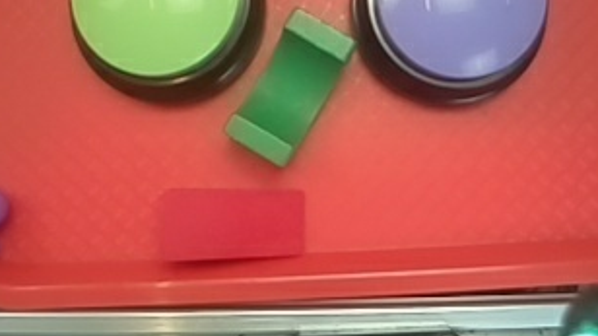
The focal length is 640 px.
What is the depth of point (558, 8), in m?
0.29
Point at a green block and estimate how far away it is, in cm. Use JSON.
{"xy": [270, 123], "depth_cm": 27.1}
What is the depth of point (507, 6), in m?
0.26
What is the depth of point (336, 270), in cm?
27.6
